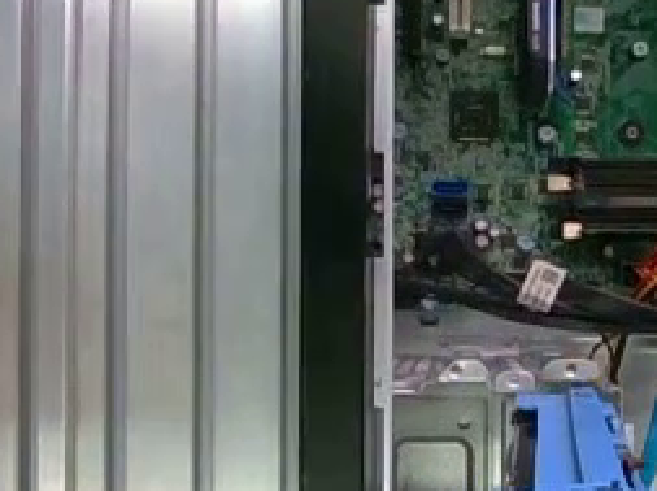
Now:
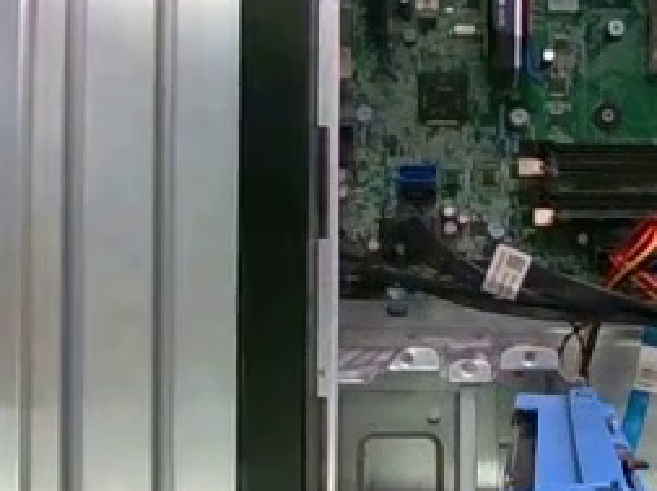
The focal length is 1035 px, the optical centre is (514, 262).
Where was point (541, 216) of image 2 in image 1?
[569, 230]
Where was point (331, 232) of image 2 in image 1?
[386, 250]
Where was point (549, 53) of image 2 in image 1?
[576, 72]
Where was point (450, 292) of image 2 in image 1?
[484, 303]
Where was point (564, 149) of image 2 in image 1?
[590, 165]
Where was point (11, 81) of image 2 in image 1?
[57, 99]
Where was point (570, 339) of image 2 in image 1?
[599, 348]
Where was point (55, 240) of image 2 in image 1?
[100, 252]
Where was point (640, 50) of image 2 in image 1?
out of view
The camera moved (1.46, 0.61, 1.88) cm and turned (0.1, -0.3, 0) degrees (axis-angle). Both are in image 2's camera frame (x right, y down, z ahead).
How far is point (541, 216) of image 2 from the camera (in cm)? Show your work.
Same point in image 1: (569, 230)
Lens distortion: small
Corrected for the turn = (569, 230) rotated by (-0.1, 0.3, 0) degrees = (574, 232)
Disparity in x = 574 - 541 = 33 px
Pixels from centre = 574 - 514 = 60 px
Depth = (focal length * move right - pixels from centre * move ahead) / disparity = (1035 * 1.46 - 60 * 1.88) / 33 = (1511.1 - 112.8) / 33 = 1398.3 / 33 = 42.4 cm
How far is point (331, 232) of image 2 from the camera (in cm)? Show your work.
Same point in image 1: (386, 250)
Lens distortion: small
Corrected for the turn = (386, 250) rotated by (-0.1, 0.3, 0) degrees = (392, 252)
Disparity in x = 392 - 331 = 61 px
Pixels from centre = 392 - 514 = -122 px
Depth = (focal length * move right - pixels from centre * move ahead) / disparity = (1035 * 1.46 - (-122) * 1.88) / 61 = (1511.1 - (-229.36)) / 61 = 1740.46 / 61 = 28.5 cm
